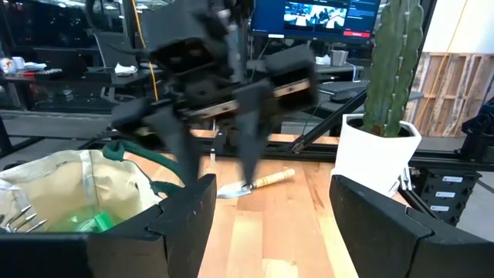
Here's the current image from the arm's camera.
Input: Work out how far left or right the bag at (x=74, y=181) is from the claw. (in centimetres) Use signs: + is left.
Output: 20.8
Input: How far is the bag at (x=74, y=181) beyond where the jaws currently end, along the gripper axis? (in centimetres)
Output: 14.9
